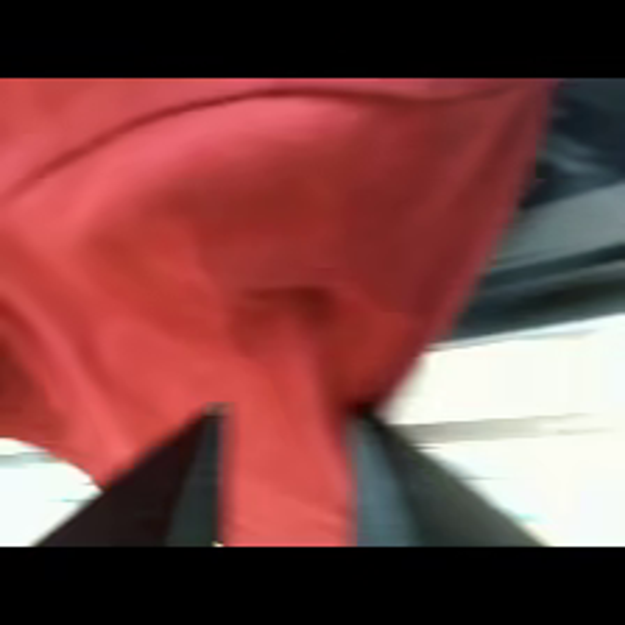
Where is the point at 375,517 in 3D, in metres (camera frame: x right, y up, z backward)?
(0.021, -0.034, -0.129)

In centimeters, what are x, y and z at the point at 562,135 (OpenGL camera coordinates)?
(5.6, 4.1, -12.4)

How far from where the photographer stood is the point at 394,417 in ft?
0.646

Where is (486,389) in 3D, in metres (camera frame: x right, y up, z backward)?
(0.058, -0.011, -0.174)

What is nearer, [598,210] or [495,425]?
[598,210]

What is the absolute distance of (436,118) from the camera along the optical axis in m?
0.122

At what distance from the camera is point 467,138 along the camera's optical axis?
0.123m

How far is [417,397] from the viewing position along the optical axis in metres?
0.188

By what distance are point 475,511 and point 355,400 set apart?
0.055 metres

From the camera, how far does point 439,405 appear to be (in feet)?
0.610

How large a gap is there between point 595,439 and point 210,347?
0.105 m

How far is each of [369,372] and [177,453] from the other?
0.178 feet

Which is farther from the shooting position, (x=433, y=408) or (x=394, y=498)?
(x=433, y=408)

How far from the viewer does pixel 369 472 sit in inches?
5.20

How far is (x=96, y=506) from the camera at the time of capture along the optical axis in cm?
10.7

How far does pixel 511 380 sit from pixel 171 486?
0.324ft

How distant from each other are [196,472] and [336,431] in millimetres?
52

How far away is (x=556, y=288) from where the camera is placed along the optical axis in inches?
5.70

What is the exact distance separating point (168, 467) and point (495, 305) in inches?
3.24

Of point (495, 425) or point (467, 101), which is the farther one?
point (495, 425)

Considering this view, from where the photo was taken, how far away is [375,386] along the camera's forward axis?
160 millimetres
